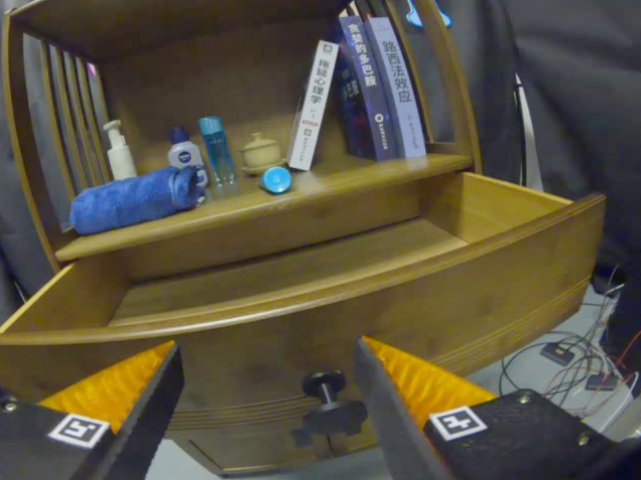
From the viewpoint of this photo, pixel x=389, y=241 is 47.2 centimeters away.
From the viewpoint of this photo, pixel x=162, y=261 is 45.7 centimeters away.
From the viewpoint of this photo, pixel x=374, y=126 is 45.9 centimeters away.
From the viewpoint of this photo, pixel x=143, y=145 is 57.9 centimeters away.
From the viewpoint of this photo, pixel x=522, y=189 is 28.7 centimeters away.
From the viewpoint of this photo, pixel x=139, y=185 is 34.9 centimeters away.
